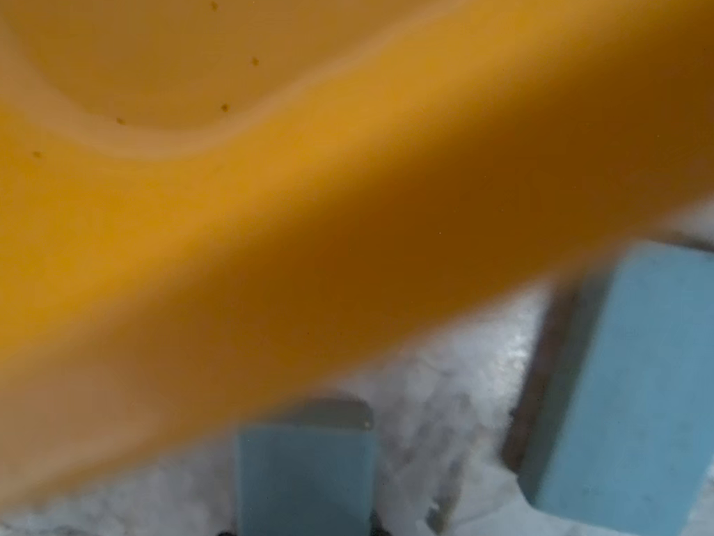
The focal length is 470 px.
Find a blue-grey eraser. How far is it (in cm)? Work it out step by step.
Location: (673, 318)
Edges: (603, 526), (699, 251)
Size in the image = √((699 − 603)² + (526 − 251)²) = 291 px
True size ≈ 4.3 cm
Distance = focal length × true size / size in the image = 470 × 4.3 / 291 = 6.9 cm
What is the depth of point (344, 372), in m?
0.085
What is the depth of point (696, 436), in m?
0.072
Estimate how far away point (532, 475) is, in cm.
7.9
